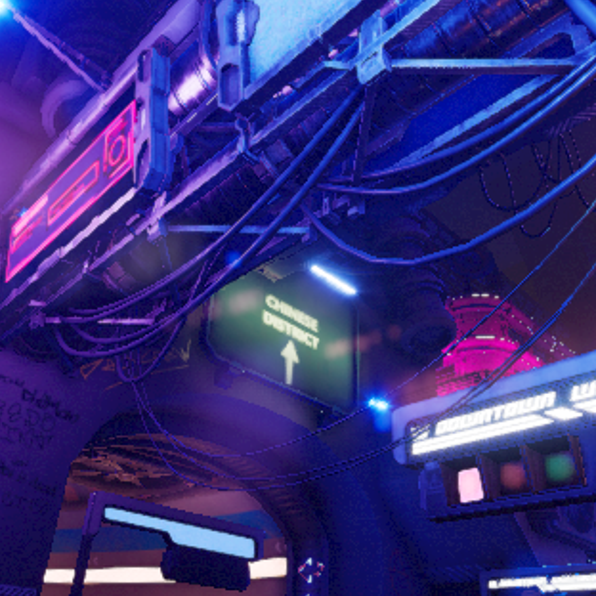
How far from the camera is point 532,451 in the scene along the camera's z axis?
7.24 meters

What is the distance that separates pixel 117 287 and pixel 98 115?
349 cm

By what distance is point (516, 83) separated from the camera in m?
9.39

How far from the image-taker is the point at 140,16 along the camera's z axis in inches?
828

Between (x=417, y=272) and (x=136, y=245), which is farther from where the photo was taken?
(x=417, y=272)

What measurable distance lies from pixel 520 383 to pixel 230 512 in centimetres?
2376

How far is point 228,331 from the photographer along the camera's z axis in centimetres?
2098

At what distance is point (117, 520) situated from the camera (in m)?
14.2

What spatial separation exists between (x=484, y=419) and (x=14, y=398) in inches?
491

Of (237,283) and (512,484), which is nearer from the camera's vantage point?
(512,484)

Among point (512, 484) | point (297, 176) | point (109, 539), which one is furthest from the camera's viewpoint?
point (109, 539)

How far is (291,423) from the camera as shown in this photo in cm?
2266

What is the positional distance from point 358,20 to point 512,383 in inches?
192

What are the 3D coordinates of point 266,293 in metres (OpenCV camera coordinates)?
(-1.19, -0.13, 23.12)

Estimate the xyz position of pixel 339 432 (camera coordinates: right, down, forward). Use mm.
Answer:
(1647, 5429, 24204)

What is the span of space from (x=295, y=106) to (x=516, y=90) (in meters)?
3.09

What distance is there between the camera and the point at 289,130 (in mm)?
9203

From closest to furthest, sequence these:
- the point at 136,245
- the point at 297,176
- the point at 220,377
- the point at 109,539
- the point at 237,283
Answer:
the point at 297,176, the point at 136,245, the point at 220,377, the point at 237,283, the point at 109,539

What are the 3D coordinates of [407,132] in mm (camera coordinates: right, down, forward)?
(1986, -2958, 11207)

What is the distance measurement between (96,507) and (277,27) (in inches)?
433

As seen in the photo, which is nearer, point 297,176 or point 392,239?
point 297,176

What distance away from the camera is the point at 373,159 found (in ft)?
37.8

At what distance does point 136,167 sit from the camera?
1046 centimetres
